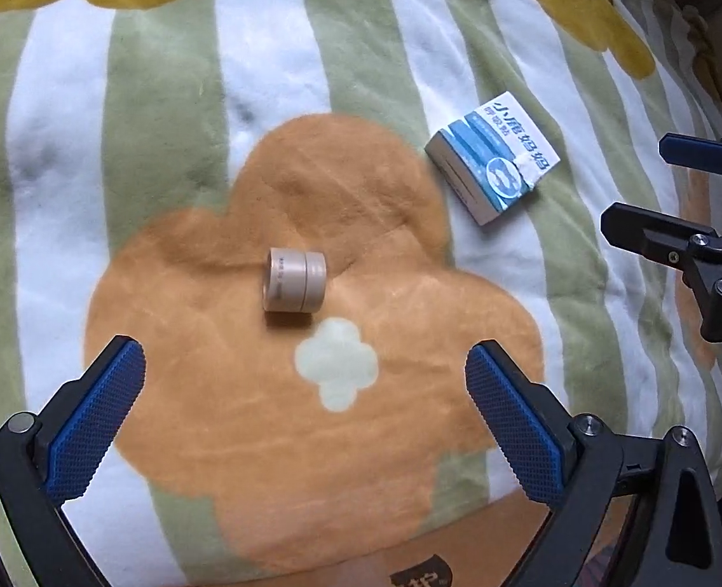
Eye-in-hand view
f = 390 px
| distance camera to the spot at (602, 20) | 347mm |
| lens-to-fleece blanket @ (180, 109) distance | 193mm |
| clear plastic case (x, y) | clear plastic case not found |
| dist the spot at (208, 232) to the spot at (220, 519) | 172mm |
